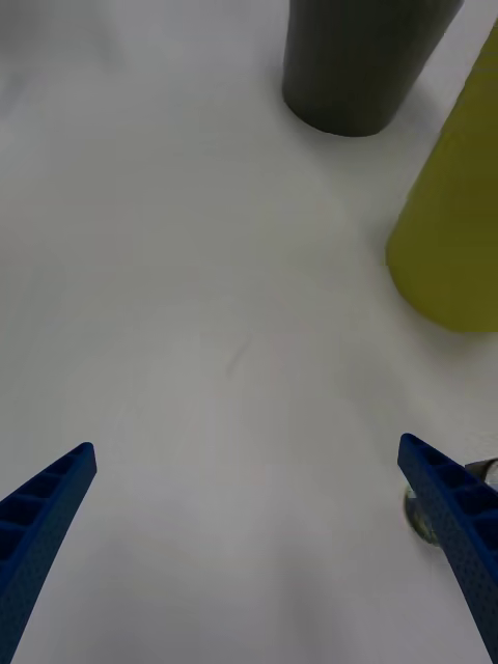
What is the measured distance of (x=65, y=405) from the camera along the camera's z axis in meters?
0.30

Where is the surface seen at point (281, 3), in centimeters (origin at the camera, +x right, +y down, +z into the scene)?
(5.9, -52.7, 63.9)

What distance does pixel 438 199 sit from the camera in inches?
12.19

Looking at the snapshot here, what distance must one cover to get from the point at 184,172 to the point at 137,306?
0.577 feet

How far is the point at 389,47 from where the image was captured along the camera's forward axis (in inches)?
16.17

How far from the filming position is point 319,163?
482 mm

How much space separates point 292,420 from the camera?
0.34m

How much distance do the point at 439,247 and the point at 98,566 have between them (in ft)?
1.13

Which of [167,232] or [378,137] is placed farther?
[378,137]

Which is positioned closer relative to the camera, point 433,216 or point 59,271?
point 433,216

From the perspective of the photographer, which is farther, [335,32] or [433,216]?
[335,32]

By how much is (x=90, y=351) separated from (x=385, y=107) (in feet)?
1.42

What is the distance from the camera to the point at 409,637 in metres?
0.28

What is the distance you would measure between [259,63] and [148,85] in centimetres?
16.5

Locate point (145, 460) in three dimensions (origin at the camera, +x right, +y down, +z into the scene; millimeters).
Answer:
(-72, 91, 297)

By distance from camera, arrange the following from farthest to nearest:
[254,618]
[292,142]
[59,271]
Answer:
[292,142]
[59,271]
[254,618]

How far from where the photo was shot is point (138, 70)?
507mm

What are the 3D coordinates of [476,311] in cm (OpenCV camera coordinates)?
(21.0, -2.1, 36.6)

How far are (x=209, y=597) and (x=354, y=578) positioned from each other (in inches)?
4.13

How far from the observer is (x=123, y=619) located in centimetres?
25.0

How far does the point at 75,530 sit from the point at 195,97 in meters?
0.49

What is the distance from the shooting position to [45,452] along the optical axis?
0.932 feet

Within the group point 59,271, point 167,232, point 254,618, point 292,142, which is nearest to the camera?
point 254,618
